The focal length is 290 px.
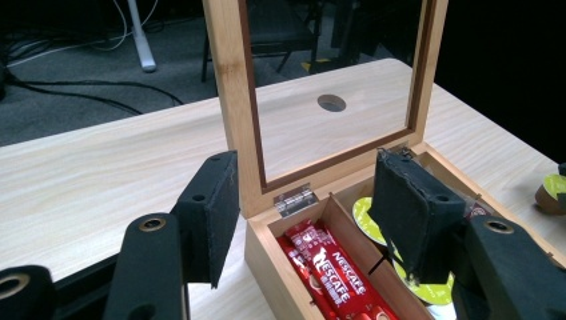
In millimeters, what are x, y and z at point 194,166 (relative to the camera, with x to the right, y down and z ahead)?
(-111, 7, 362)

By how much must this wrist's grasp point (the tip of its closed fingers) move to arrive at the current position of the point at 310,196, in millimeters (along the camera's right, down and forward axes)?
(15, 25, 147)

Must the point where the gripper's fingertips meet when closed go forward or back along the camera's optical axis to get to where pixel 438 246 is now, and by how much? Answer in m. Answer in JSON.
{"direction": "back", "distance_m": 0.040}

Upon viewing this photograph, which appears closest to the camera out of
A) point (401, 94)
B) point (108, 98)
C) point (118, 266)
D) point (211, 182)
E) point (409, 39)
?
point (118, 266)

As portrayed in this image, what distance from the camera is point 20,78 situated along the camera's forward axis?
137.5 cm

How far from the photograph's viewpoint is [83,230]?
0.942 feet

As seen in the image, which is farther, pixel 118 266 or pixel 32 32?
pixel 32 32

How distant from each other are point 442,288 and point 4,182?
1.442ft

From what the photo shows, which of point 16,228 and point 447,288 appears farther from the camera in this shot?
point 16,228

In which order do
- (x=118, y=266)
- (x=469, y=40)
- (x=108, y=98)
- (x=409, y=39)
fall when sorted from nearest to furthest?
1. (x=118, y=266)
2. (x=409, y=39)
3. (x=469, y=40)
4. (x=108, y=98)

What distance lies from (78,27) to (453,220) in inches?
74.08

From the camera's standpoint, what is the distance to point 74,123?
122.5cm

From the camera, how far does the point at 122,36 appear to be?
173.6 centimetres

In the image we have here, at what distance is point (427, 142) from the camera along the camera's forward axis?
17.86 inches

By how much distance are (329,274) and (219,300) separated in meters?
0.105

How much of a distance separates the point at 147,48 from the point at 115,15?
30.7 cm

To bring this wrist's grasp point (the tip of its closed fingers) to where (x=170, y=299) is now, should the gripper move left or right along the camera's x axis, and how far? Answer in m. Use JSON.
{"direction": "left", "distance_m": 0.028}

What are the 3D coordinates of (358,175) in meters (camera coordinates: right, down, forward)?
(0.074, 0.015, 0.284)

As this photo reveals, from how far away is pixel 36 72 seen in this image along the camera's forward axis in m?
1.422

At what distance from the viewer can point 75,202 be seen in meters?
0.307

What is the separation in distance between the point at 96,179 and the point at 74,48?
1.726 meters

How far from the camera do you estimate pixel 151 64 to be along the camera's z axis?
154.6 cm

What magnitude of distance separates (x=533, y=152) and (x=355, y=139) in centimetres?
38.1

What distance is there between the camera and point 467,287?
66 mm

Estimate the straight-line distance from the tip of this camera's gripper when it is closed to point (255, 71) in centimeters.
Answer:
11.0

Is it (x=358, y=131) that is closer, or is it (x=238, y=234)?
(x=358, y=131)

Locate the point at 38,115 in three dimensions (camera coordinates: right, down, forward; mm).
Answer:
(-1045, -192, 1226)
